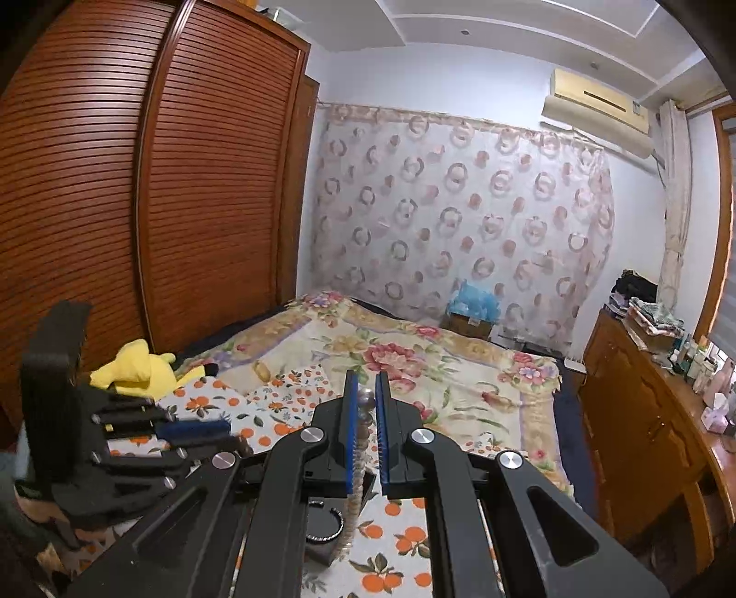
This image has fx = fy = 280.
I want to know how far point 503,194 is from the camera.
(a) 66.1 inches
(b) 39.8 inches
a
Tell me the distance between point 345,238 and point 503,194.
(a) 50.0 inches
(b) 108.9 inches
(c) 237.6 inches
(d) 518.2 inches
a
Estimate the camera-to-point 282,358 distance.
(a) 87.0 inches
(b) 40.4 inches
b
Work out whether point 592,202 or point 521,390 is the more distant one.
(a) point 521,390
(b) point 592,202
b
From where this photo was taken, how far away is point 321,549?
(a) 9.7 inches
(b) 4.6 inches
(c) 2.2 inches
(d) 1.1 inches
a
